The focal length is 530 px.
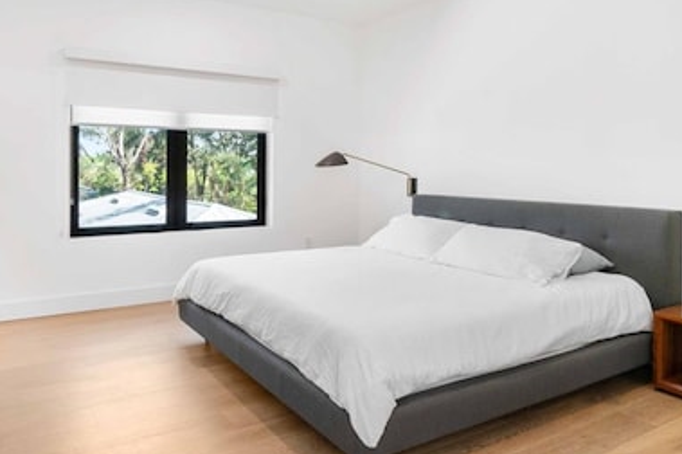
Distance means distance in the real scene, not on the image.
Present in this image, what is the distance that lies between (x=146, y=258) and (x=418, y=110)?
108 inches

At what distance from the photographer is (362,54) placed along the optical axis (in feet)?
18.2

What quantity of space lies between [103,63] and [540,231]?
356cm

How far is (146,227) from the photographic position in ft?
15.0

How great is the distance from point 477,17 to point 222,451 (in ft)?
11.9

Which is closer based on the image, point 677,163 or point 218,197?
point 677,163

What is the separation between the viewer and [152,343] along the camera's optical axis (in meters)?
3.59

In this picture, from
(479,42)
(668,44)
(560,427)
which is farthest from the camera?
(479,42)

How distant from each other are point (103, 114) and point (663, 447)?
4165 mm

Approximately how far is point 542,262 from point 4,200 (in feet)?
12.3

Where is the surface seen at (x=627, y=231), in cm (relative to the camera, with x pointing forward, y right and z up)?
(332, 171, -1)

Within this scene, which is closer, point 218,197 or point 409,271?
point 409,271

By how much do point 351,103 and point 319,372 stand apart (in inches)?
151

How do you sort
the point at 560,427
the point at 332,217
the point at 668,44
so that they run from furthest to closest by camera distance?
the point at 332,217, the point at 668,44, the point at 560,427

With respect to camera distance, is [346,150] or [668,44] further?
[346,150]

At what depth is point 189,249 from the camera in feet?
15.6

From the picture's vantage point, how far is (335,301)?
100 inches

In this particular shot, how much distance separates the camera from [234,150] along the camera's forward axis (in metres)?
5.00

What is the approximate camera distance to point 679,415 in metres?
2.78

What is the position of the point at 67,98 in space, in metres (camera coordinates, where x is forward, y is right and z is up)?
(4.00, -2.15, 1.01)

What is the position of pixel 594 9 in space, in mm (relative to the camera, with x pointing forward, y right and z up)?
(3463, 1662, 1432)

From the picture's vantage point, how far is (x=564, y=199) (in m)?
3.78

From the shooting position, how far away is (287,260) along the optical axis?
3470 millimetres
